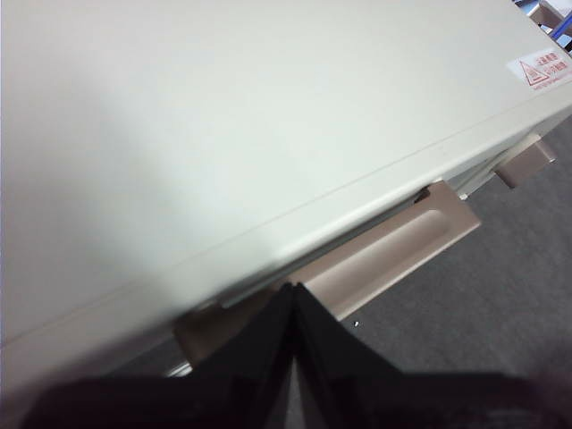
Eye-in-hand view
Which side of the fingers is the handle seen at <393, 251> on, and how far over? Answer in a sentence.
Centering the tool tip on the handle seen at <393, 251> calls for a sideways translation of 0.038 m to the right.

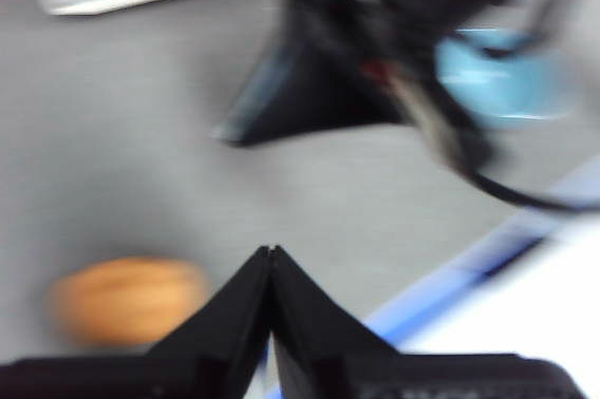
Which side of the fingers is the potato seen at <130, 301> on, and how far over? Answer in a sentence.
Centering the tool tip on the potato seen at <130, 301> calls for a sideways translation of 0.104 m to the left.

